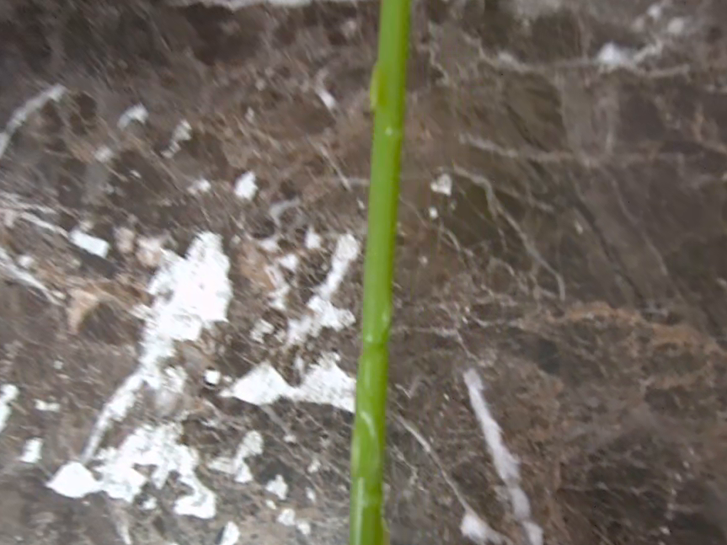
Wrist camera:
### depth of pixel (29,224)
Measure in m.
0.232 meters

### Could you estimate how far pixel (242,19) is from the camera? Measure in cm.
23.1 centimeters

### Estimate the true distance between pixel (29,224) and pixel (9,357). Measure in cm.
5.2 centimeters

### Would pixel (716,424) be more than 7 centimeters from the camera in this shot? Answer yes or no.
yes

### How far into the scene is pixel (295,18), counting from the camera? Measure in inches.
8.8 inches

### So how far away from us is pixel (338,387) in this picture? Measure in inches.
7.1 inches

